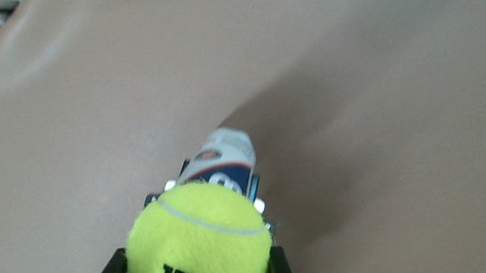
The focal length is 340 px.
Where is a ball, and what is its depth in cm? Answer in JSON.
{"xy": [199, 241], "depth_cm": 12.7}
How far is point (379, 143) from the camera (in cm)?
42.8
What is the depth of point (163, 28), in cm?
43.0
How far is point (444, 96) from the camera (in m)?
0.398
